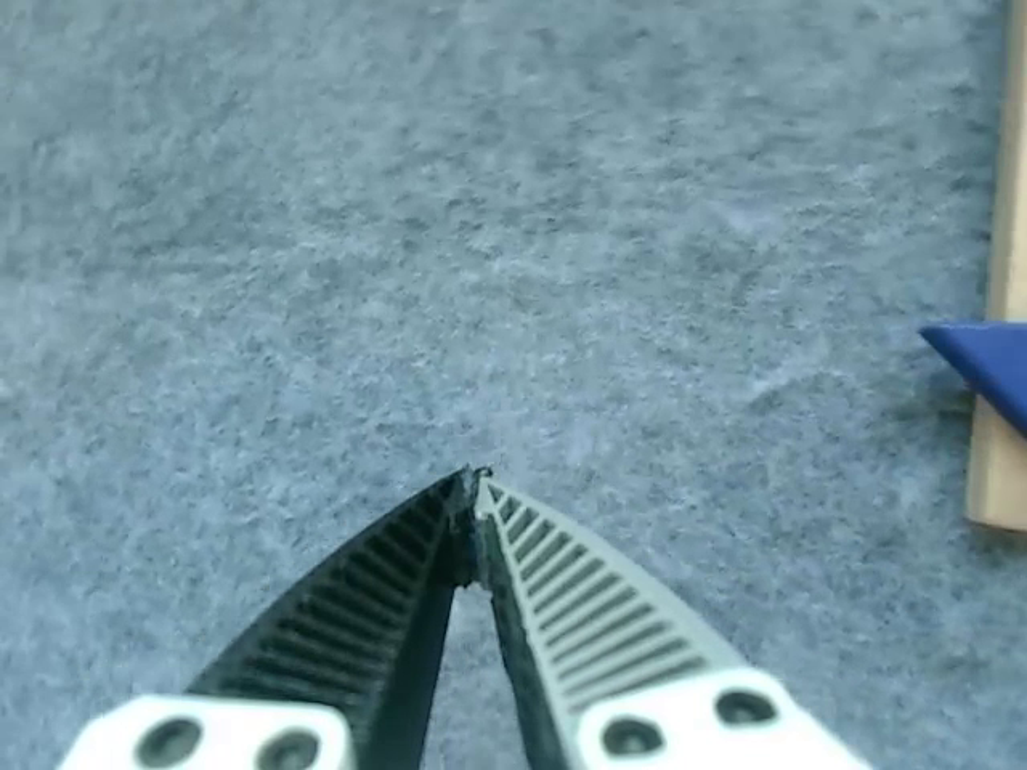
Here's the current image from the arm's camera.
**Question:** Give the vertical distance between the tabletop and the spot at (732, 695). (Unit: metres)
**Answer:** roughly 0.073 m

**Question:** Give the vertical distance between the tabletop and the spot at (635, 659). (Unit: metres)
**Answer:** roughly 0.068 m

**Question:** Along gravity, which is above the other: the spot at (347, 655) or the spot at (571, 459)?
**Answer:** the spot at (347, 655)

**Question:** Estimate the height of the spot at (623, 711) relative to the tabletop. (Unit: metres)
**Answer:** roughly 0.078 m

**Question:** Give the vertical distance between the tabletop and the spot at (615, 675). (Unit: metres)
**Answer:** roughly 0.071 m

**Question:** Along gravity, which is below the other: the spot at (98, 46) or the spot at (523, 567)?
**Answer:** the spot at (98, 46)

